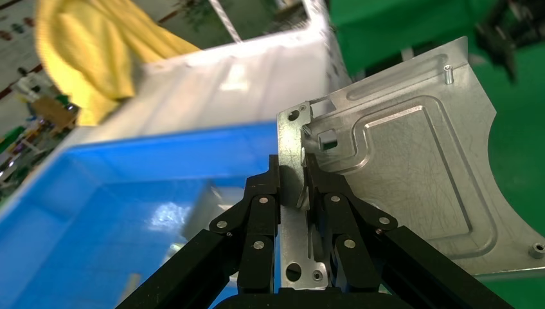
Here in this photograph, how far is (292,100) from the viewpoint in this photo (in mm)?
427

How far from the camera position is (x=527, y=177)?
0.444 m

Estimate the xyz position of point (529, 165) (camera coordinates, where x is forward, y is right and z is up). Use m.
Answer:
(0.453, 0.418, -0.013)

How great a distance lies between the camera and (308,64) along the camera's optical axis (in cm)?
46.6

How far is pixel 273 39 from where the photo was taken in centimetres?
53.0

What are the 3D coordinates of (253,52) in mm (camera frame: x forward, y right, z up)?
(551, -39, 208)

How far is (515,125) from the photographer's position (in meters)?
0.507

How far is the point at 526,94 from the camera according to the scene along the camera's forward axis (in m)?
0.539

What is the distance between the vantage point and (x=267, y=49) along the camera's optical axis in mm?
541

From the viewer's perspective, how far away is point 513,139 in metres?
0.494

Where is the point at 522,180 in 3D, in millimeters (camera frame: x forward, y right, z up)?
(444, 400, -36)

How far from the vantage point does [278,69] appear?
491 mm
